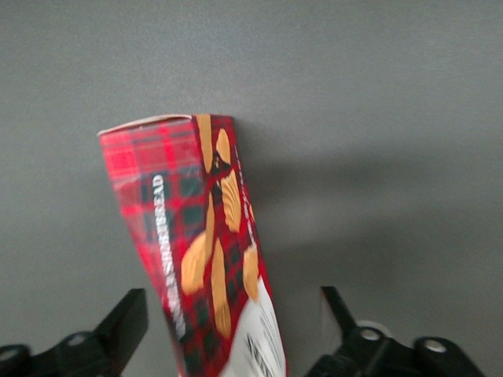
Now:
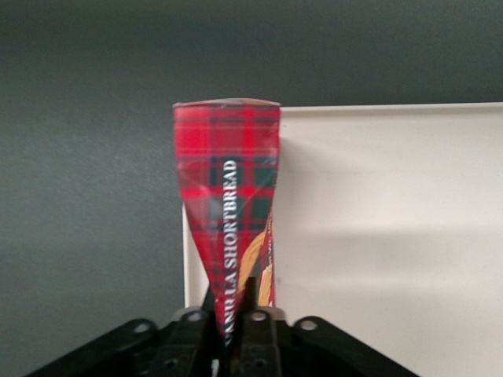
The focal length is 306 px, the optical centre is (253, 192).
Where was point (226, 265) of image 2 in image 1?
moved
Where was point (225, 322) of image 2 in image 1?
moved
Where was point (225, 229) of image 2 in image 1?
moved
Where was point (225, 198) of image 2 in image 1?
moved
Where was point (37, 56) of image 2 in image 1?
out of view
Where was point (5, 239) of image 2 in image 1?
[405, 33]
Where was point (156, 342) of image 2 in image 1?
on the gripper
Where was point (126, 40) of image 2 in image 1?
out of view
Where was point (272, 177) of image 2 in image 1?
moved
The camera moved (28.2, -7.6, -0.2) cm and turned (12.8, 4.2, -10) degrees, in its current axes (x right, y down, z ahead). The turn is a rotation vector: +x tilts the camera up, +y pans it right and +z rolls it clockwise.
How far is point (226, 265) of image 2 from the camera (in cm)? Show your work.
Match in image 1: it moved, so can't triangulate
Depth ≈ 11.7 cm
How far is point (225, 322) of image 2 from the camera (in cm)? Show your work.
Match in image 1: it moved, so can't triangulate
Depth ≈ 11.8 cm
